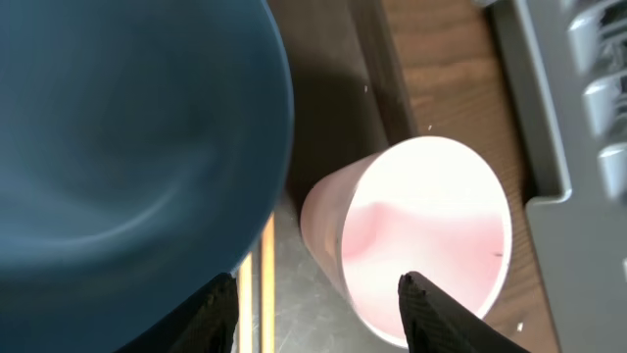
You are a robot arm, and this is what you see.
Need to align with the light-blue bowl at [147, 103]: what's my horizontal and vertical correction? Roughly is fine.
9 centimetres left, 3 centimetres up.

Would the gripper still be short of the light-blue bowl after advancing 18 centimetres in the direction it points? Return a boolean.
False

